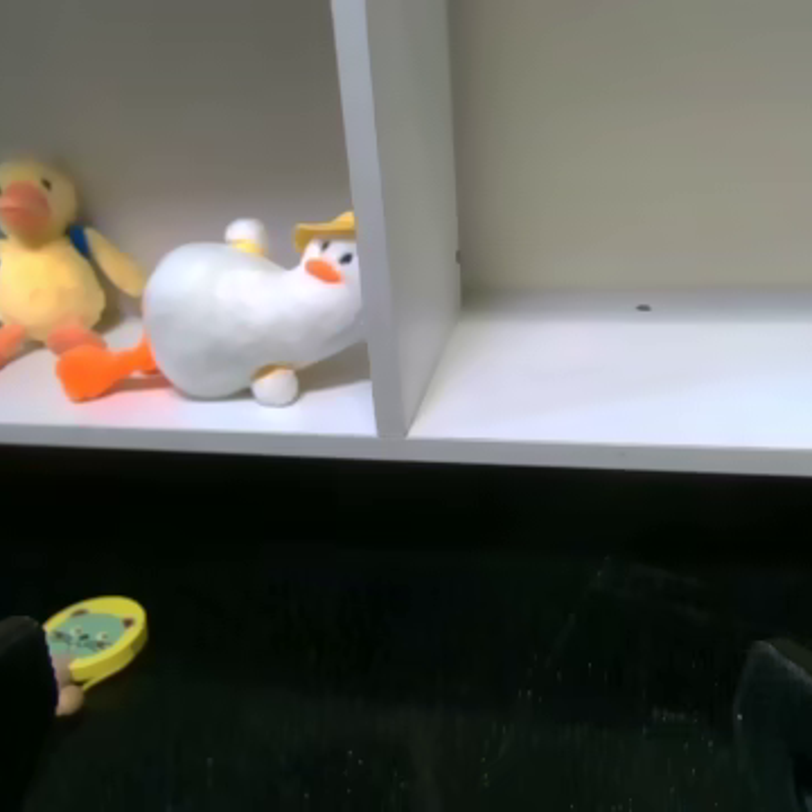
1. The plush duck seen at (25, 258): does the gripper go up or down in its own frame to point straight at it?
down
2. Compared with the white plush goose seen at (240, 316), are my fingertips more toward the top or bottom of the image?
bottom
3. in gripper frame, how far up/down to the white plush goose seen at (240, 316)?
down 1.8 in
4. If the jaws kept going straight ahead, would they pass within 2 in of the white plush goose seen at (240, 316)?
no
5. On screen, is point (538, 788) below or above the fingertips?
below
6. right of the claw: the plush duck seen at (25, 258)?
no
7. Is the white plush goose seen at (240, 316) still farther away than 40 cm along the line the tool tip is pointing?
no
